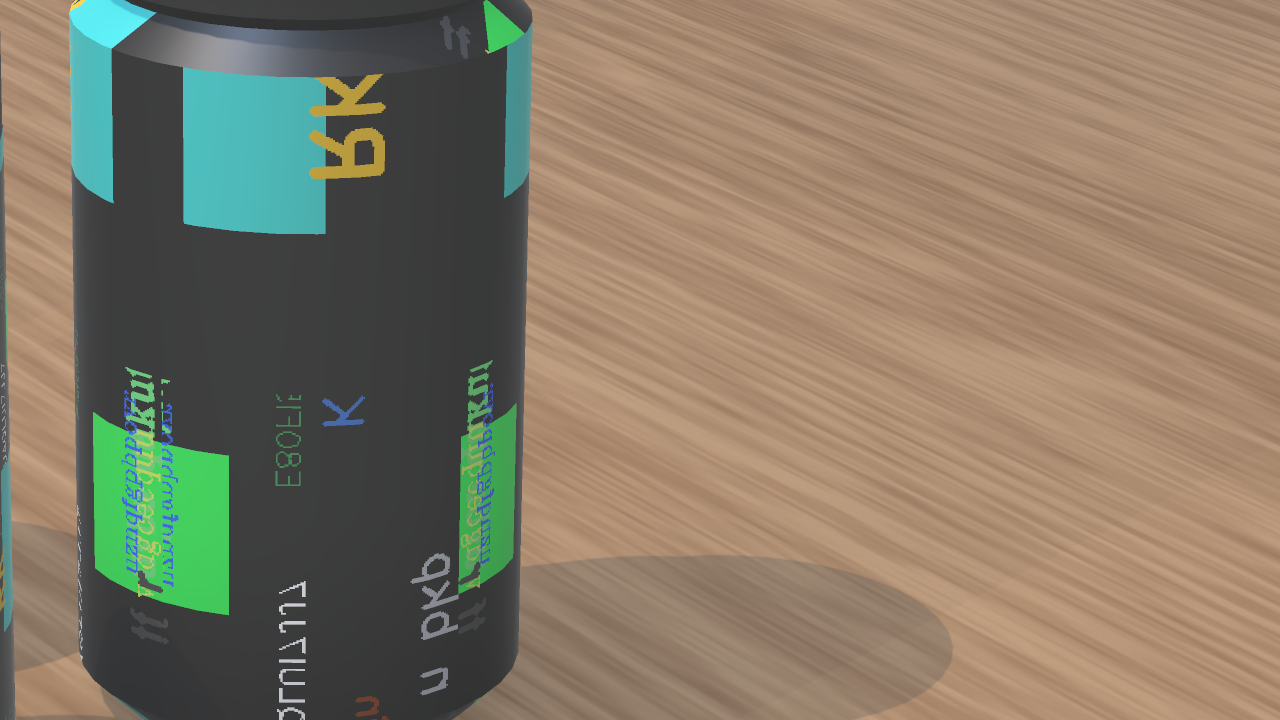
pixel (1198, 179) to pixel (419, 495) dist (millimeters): 317
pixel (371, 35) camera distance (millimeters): 566
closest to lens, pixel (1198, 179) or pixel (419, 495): pixel (419, 495)
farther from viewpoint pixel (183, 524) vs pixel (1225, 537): pixel (1225, 537)
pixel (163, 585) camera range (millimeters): 591
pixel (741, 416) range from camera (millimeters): 733
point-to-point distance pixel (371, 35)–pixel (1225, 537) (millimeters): 190
